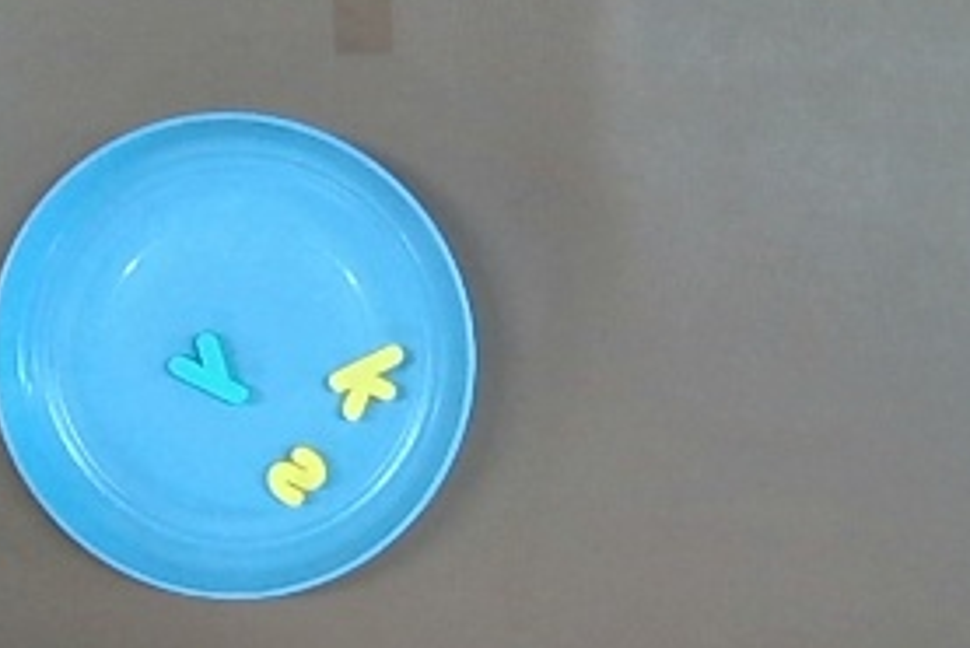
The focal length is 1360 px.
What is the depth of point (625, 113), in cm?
56.1
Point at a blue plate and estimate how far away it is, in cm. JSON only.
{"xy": [232, 341], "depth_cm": 56.8}
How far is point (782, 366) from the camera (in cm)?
57.9
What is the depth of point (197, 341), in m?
0.56
